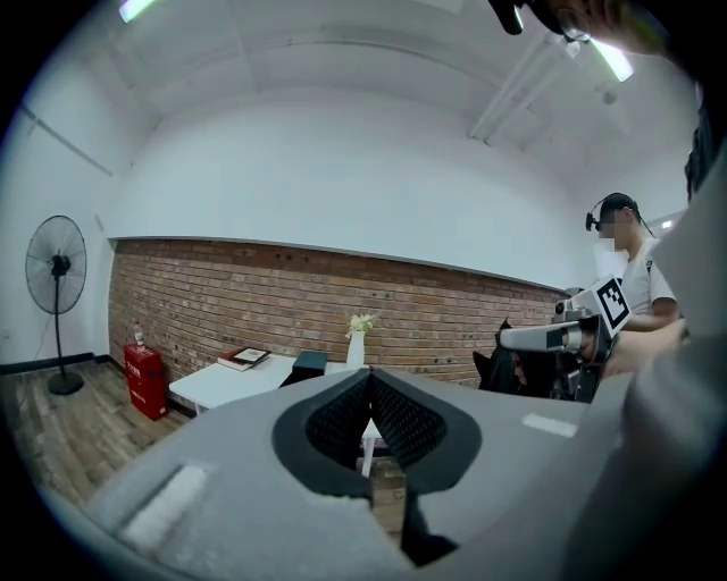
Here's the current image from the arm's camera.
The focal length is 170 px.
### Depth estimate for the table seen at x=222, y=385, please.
Approx. 507 mm.

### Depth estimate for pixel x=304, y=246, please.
Approx. 966 mm.

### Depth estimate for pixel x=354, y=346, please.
Approx. 921 mm.

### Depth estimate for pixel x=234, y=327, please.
Approx. 965 mm.

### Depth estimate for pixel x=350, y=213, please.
Approx. 973 mm.

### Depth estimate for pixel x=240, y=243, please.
Approx. 1016 mm.

